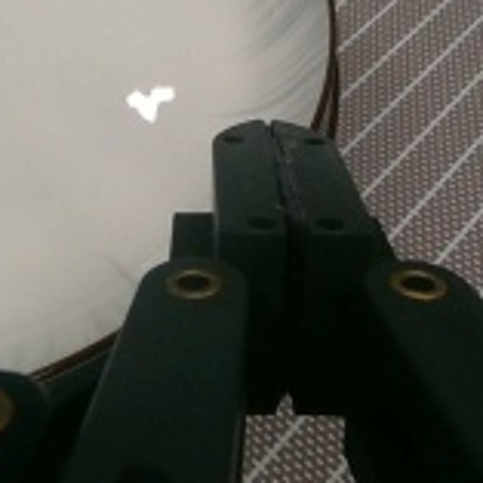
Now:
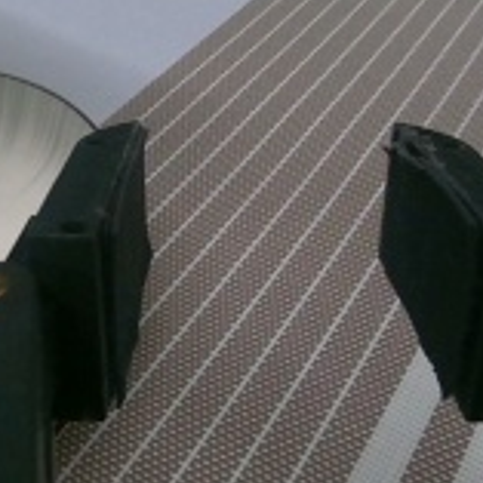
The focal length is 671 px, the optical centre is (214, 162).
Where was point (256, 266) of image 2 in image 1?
[456, 128]
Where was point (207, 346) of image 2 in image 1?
[396, 213]
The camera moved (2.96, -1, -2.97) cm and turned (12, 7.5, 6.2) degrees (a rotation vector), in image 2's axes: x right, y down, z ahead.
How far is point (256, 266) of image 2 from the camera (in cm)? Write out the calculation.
In image 1: (456, 128)
Lens distortion: small
Without the rotation = (456, 128) rotated by (-12, -7.5, -6.2) degrees = (365, 247)
Disparity in x = 365 - 256 = 109 px
Pixels from centre = 365 - 214 = 151 px
Depth = (focal length * move right - pixels from centre * move ahead) / disparity = (671 * 2.96 - 151 * (-2.97)) / 109 = (1986.16 - (-448.47)) / 109 = 2434.63 / 109 = 22.3 cm
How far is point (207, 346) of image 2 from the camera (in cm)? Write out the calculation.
In image 1: (396, 213)
Lens distortion: small
Without the rotation = (396, 213) rotated by (-12, -7.5, -6.2) degrees = (321, 339)
Disparity in x = 321 - 207 = 114 px
Pixels from centre = 321 - 214 = 107 px
Depth = (focal length * move right - pixels from centre * move ahead) / disparity = (671 * 2.96 - 107 * (-2.97)) / 114 = (1986.16 - (-317.79)) / 114 = 2303.95 / 114 = 20.2 cm
